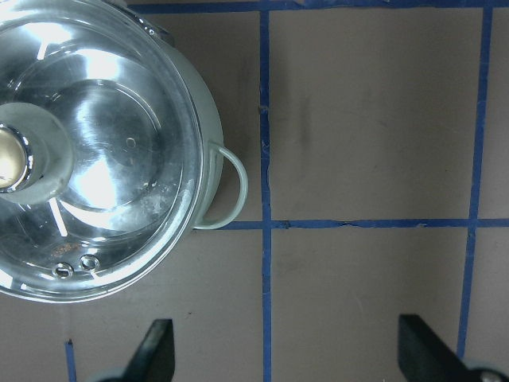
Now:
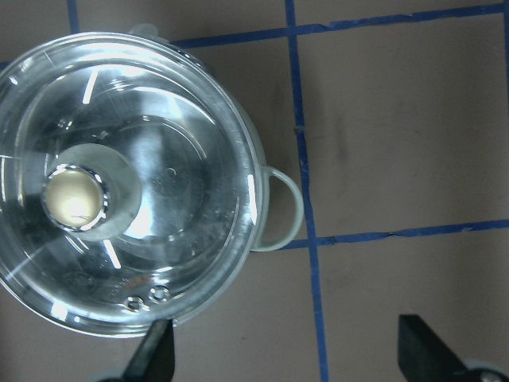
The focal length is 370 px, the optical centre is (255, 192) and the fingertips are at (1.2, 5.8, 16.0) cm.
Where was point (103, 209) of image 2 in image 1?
[27, 172]
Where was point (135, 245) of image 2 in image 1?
[81, 211]
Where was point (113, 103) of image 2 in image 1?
[67, 65]
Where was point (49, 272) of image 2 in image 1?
out of view
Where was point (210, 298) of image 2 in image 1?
[144, 272]
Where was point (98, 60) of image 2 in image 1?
[43, 17]
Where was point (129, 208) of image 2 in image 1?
[59, 174]
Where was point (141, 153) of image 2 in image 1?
[94, 119]
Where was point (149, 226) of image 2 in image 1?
[96, 193]
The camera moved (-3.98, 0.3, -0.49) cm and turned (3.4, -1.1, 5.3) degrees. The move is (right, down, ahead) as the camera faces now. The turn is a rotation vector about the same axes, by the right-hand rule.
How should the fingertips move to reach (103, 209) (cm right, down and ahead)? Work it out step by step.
In image 1: (27, 172)
Lens distortion: small
Without the rotation = (27, 172) rotated by (-3.4, 1.1, -5.3) degrees = (37, 215)
Parallax in x = 37 − 103 = -66 px
Pixels from centre = 37 − 255 = -218 px
Depth = (focal length × move right − pixels from centre × move ahead) / parallax = (370 × (-3.98) − (-218) × (-0.49)) / (-66) = (-1472.6 − 106.82) / (-66) = -1579.42 / (-66) = 23.9 cm
Right of the camera = (x − centre x) × depth / focal length = (103 − 255) × 23.9 / 370 = -9.8 cm
Down from the camera = (y − centre y) × depth / focal length = (209 − 192) × 23.9 / 370 = 1.1 cm
From the fingertips = (right, down, depth) − fingertips = (-9.8, 1.1, 23.9) − (1.2, 5.8, 16.0) = (-11.0, -4.7, 7.9) cm
Would closing now pinch that exact spot? no
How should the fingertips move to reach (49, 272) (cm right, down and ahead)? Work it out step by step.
In image 1: out of view, so can't triangulate
Estimated depth ≈ 31.0 cm
Right of the camera = (x − centre x) × depth / focal length = (49 − 255) × 31.0 / 370 = -17.3 cm
Down from the camera = (y − centre y) × depth / focal length = (272 − 192) × 31.0 / 370 = 6.7 cm
From the fingertips = (right, down, depth) − fingertips = (-17.3, 6.7, 31.0) − (1.2, 5.8, 16.0) = (-18.5, 0.9, 15.0) cm
Would closing now pinch that exact spot? no
